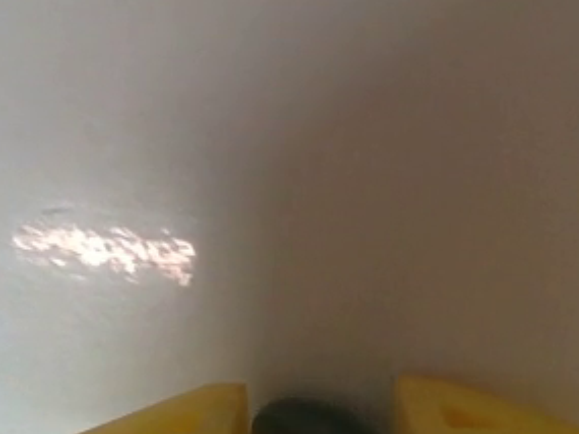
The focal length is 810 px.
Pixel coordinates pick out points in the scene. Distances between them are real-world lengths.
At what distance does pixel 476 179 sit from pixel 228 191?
0.03 meters

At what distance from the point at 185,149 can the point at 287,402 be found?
0.03 m

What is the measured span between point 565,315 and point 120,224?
5.1cm

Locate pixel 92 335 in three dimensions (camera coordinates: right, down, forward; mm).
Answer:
(-25, 15, 103)

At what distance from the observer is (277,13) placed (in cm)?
8.1

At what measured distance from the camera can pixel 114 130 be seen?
90 millimetres

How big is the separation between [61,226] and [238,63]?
0.03 metres

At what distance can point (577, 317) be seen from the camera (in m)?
0.09

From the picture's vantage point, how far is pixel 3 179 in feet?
0.32

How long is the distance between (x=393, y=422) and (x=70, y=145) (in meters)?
0.05

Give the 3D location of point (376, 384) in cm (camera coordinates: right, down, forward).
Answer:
(1.0, 1.9, 9.6)

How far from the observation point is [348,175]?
3.39 inches

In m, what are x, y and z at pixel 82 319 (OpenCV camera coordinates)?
(-0.026, 0.013, 0.102)

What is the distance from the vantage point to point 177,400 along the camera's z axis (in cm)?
8.7

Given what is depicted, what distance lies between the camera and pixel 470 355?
9.1cm

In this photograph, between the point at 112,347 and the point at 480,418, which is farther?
the point at 112,347

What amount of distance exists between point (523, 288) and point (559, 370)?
0.035ft

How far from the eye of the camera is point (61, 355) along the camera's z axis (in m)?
0.10

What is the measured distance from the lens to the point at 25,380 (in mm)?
108
